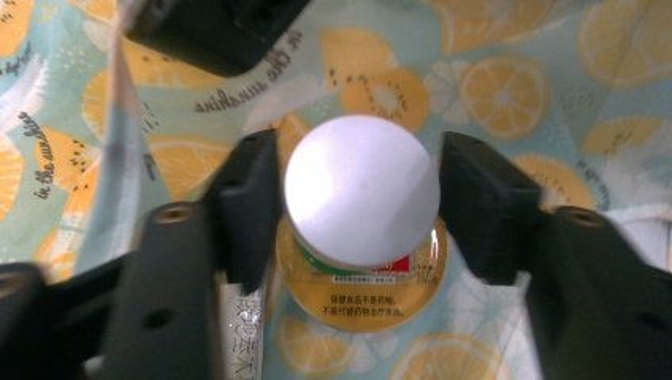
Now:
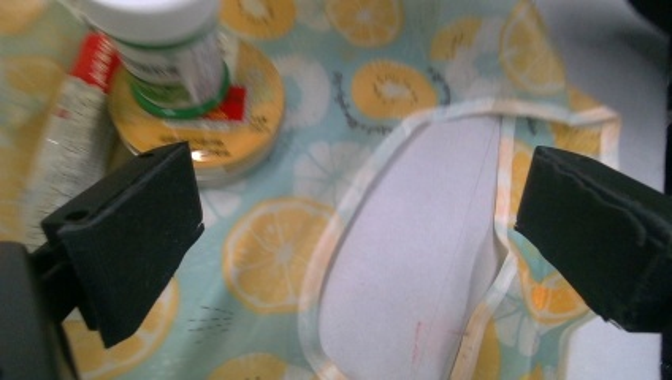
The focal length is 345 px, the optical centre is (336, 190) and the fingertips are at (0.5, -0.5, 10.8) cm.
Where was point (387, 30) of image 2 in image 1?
[530, 115]
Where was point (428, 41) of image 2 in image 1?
[581, 133]
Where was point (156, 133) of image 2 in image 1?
[326, 293]
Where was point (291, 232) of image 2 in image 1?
[451, 374]
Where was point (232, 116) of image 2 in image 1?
[399, 269]
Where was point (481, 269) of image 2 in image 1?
out of view
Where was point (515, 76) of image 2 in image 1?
out of view
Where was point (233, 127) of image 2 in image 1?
[400, 278]
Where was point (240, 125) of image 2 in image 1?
[406, 276]
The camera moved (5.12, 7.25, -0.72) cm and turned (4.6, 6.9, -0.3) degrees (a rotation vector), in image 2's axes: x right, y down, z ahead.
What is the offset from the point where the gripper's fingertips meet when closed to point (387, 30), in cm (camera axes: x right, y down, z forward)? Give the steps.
In image 1: (530, 115)
Lens distortion: small
With the camera's turn undone = (530, 115) rotated by (-4.6, -6.9, 0.3) degrees = (477, 148)
Parallax in y = 148 - 30 = 118 px
Pixels from centre = 148 - 190 = -42 px
Depth = (focal length * move down - pixels from centre * move ahead) / parallax = (345 * 7.25 - (-42) * (-0.72)) / 118 = (2501.25 - 30.24) / 118 = 2471.01 / 118 = 20.9 cm
Right of the camera = (x - centre x) * depth / focal length = (387 - 336) * 20.9 / 345 = 3.1 cm
Down from the camera = (y - centre y) * depth / focal length = (30 - 190) * 20.9 / 345 = -9.7 cm
From the fingertips = (right, down, depth) - fingertips = (3.1, -9.7, 20.9) - (0.5, -0.5, 10.8) = (2.6, -9.2, 10.1) cm
If I closed now, would that point be between the fingertips? no
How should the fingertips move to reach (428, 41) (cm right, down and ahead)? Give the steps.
In image 1: (581, 133)
Lens distortion: small
With the camera's turn undone = (581, 133) rotated by (-4.6, -6.9, 0.3) degrees = (521, 165)
Parallax in y = 165 - 41 = 124 px
Pixels from centre = 165 - 190 = -25 px
Depth = (focal length * move down - pixels from centre * move ahead) / parallax = (345 * 7.25 - (-25) * (-0.72)) / 124 = (2501.25 - 18) / 124 = 2483.25 / 124 = 20.0 cm
Right of the camera = (x - centre x) * depth / focal length = (428 - 336) * 20.0 / 345 = 5.3 cm
Down from the camera = (y - centre y) * depth / focal length = (41 - 190) * 20.0 / 345 = -8.6 cm
From the fingertips = (right, down, depth) - fingertips = (5.3, -8.6, 20.0) - (0.5, -0.5, 10.8) = (4.8, -8.1, 9.2) cm
If I closed now, would that point be between the fingertips? no
